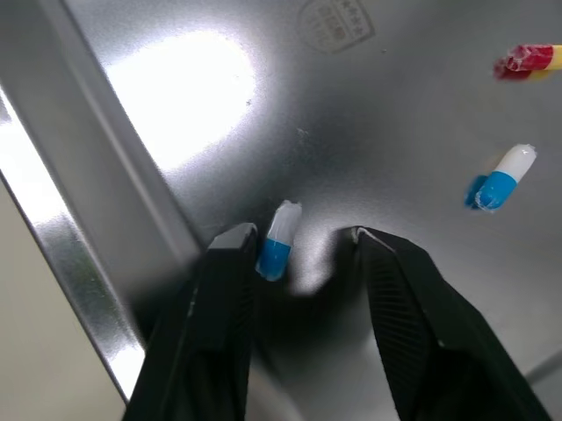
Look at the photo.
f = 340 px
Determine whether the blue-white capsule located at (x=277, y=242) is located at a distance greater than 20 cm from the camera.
no
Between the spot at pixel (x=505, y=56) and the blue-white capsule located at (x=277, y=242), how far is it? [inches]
4.0 in
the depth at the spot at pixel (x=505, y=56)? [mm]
116 mm
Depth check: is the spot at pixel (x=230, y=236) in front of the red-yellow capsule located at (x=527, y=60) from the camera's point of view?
yes
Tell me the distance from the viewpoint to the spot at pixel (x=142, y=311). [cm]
9.6 cm
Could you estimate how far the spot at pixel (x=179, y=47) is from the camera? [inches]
4.2 in
